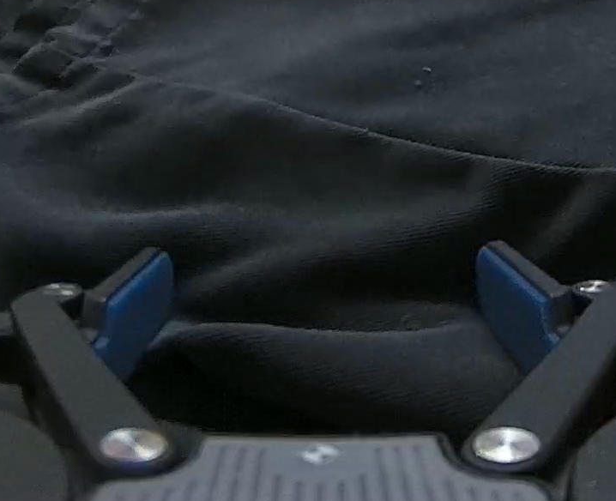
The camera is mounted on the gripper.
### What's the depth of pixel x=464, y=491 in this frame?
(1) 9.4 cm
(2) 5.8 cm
2

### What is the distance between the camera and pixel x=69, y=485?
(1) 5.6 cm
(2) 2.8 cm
1

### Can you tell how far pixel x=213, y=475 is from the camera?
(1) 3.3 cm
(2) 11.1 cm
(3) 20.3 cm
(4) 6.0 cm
4

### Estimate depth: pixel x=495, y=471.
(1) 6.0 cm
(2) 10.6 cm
1

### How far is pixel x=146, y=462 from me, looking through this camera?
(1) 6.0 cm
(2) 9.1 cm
1

